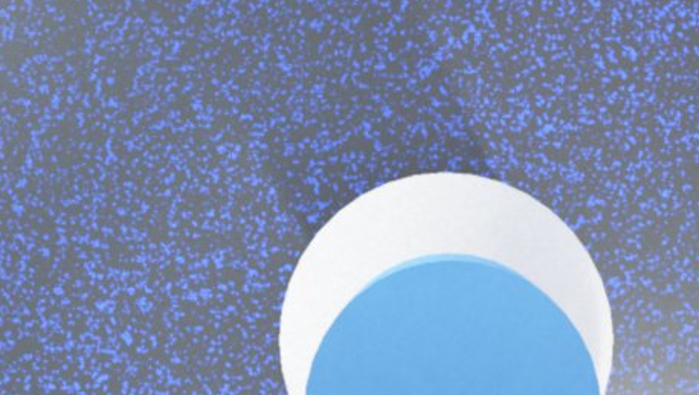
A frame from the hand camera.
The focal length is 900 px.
**In this image, which is closer: the bottle seen at x=447, y=353 or point x=183, y=385?**
The bottle seen at x=447, y=353 is nearer.

**Compute the norm of the vector from point x=272, y=240 to the bottle seen at x=447, y=353.**
Just about 15.8 centimeters.

**For this image, determine the depth of point x=125, y=194.**
It's roughly 25.1 centimeters from the lens.

